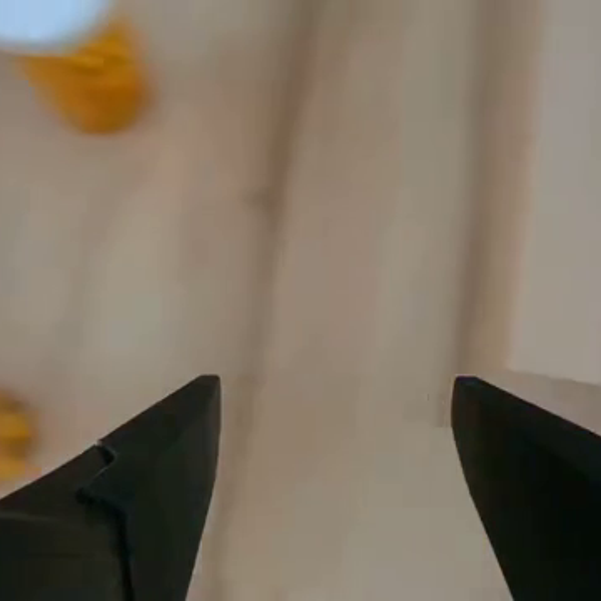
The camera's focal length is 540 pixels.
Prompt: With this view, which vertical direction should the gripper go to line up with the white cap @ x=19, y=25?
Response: up

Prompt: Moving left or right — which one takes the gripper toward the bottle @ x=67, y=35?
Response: left

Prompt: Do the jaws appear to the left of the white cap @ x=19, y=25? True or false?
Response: false

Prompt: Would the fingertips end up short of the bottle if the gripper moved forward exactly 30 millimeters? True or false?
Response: true

